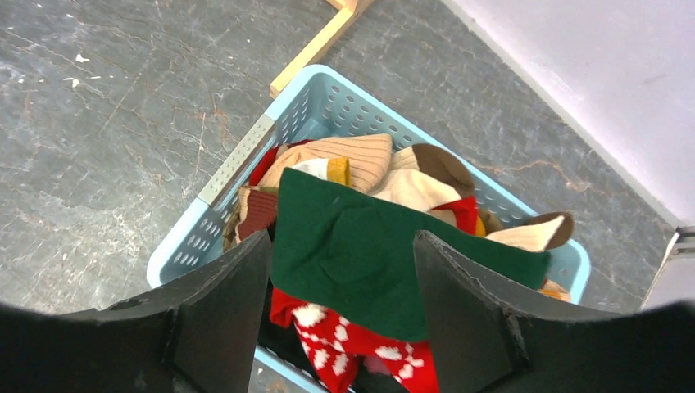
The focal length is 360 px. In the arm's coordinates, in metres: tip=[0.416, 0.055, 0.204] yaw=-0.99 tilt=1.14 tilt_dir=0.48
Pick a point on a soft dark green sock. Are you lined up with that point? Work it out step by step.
Soft dark green sock: pixel (343, 264)
Spot straight below the gripper: (316, 251)
Gap right in the picture ≈ 0.016 m
Gap up in the picture ≈ -0.007 m
Picture right, in the arm's axes = (cos(yaw), sin(yaw)) = (cos(-0.99), sin(-0.99)) = (0.549, -0.836)
Picture up, in the arm's axes = (-sin(yaw), cos(yaw)) = (0.836, 0.549)
Move = gap right × picture right + gap up × picture up = 0.016 × (0.549, -0.836) + (-0.007) × (0.836, 0.549) = (0.003, -0.017) m
Goal = tip + move = (0.416, 0.055) + (0.003, -0.017) = (0.419, 0.038) m
Distance to move = √(0.003² + (-0.017)²) = 0.017 m
Lined up (within 0.02 m)? 0.017 < 0.02, so yes
